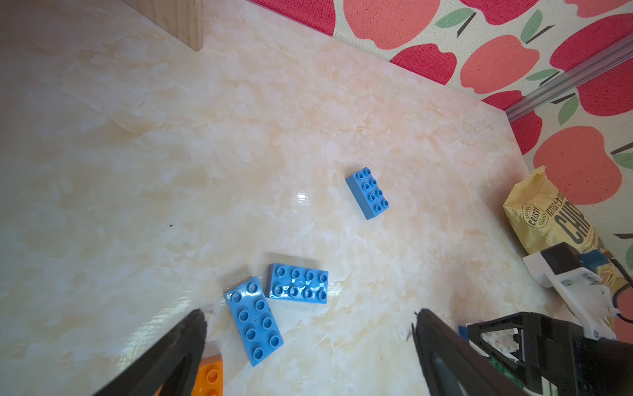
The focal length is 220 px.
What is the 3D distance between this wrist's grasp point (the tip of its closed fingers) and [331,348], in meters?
0.183

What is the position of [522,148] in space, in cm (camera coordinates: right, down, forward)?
(62.2, -12.6, 65.6)

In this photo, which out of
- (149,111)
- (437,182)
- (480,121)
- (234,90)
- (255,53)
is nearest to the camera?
(149,111)

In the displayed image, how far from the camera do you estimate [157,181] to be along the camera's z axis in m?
0.225

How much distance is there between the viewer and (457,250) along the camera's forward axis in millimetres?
373

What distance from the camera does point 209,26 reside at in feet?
1.029

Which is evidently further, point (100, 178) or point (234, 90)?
point (234, 90)

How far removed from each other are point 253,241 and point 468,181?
44.5 centimetres

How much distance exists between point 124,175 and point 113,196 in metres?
0.021

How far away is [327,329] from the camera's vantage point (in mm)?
246

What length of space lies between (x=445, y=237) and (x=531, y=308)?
22.2cm

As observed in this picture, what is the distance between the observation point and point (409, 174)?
1.270 feet

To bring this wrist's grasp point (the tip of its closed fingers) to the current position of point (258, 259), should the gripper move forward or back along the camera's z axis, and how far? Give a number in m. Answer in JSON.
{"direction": "forward", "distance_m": 0.146}

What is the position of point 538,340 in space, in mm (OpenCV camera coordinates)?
(211, 129, 207)

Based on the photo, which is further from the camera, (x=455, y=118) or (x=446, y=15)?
(x=455, y=118)

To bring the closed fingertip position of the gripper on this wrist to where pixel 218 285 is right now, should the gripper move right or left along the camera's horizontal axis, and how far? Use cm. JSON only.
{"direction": "left", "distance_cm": 9.3}

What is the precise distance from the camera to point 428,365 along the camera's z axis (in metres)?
0.086

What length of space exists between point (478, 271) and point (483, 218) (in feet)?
0.354

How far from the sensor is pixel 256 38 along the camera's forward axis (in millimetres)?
343

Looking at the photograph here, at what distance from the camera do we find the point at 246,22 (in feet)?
1.132

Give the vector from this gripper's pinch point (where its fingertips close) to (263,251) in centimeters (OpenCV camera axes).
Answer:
(-5.5, 1.0, 15.0)

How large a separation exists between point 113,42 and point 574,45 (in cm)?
88.0

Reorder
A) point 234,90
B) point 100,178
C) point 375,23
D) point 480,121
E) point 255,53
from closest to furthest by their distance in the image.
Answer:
point 100,178 < point 234,90 < point 255,53 < point 375,23 < point 480,121

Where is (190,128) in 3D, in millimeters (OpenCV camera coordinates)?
(-142, -70, 256)

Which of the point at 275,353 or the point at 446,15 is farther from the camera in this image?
the point at 446,15

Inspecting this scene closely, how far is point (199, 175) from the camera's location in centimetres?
24.4

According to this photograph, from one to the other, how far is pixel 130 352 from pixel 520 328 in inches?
14.43
